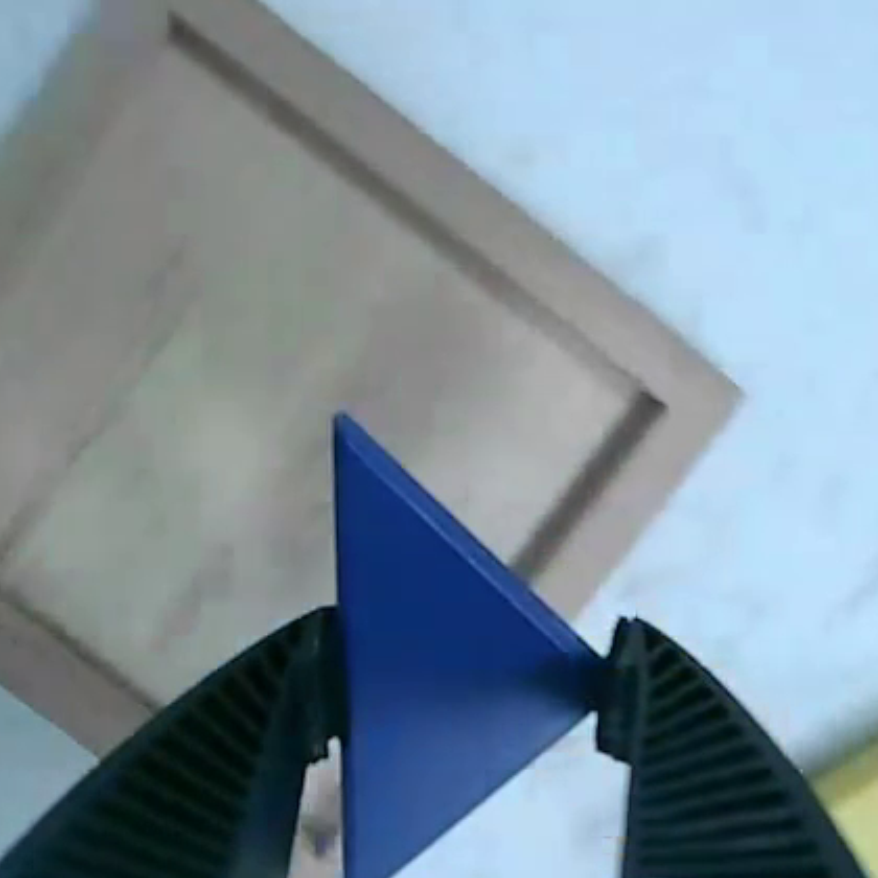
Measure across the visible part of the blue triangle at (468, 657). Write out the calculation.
Actual span: about 3.1 cm
Edge pixels: (345, 660), (593, 654)
Span in pixels = sqrt((593 - 345)^2 + (660 - 654)^2) = 248 px
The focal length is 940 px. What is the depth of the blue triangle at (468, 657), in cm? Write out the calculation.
Depth = focal length * actual span / span in pixels = 940 * 3.1 / 248 = 11.8 cm
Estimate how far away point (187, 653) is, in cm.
17.2
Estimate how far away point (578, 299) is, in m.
0.162
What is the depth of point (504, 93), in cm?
15.8
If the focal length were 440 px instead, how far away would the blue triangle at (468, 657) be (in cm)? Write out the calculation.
Depth = focal length * actual span / span in pixels = 440 * 3.1 / 248 = 5.5 cm
